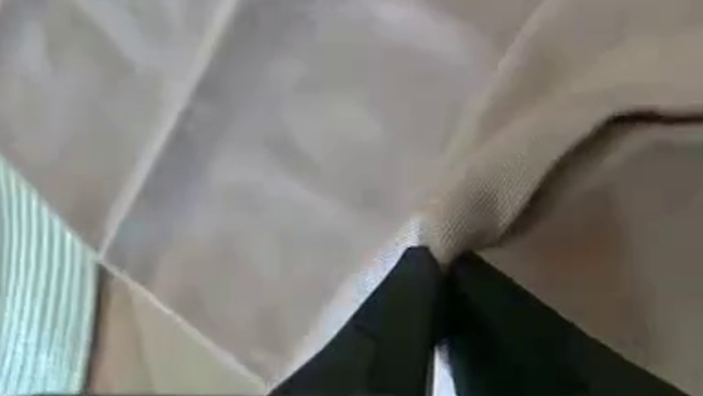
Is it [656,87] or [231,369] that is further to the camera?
[231,369]

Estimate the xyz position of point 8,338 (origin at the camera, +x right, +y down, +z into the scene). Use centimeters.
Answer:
(-14.3, 5.8, 25.7)

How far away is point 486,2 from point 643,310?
0.11 m

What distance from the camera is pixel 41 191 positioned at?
0.841 ft

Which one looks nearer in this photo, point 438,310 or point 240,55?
point 438,310

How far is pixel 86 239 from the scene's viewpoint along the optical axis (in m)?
0.25

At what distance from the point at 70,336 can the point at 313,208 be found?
0.383 feet

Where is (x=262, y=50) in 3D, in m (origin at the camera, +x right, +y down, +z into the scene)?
(-0.033, -0.056, 0.223)

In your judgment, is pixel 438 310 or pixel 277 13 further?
pixel 277 13

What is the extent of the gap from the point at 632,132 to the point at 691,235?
35mm

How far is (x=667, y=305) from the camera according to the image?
0.17 metres

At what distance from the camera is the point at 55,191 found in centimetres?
25.4

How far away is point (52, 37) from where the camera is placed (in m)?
0.26

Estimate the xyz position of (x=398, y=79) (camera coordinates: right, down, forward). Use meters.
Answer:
(0.016, -0.041, 0.203)

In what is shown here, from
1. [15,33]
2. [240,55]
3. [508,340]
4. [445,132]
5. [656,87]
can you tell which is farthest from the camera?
[15,33]

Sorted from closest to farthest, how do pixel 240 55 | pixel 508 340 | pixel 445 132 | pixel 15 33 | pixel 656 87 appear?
pixel 508 340 → pixel 656 87 → pixel 445 132 → pixel 240 55 → pixel 15 33

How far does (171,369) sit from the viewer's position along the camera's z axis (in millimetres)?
229

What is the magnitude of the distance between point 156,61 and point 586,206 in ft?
0.57

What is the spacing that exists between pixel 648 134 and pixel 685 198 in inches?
0.92

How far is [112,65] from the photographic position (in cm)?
24.9

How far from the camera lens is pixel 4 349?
0.26 meters

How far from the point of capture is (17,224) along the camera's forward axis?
0.852 feet

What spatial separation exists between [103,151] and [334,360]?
21.1 cm
